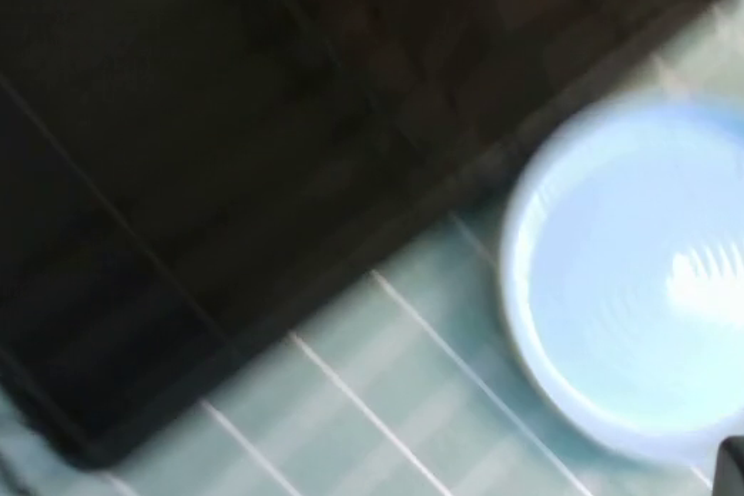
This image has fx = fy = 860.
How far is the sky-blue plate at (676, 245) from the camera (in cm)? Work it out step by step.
Physical size ≈ 19.4 cm
Edge pixels: (577, 426), (739, 112)
Size in pixels = √((739 − 577)² + (426 − 112)²) = 353 px
Depth = focal length × physical size / size in pixels = 860 × 19.4 / 353 = 47.3 cm
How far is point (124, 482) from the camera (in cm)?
40.0
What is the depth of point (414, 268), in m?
0.45
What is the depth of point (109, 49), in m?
0.43
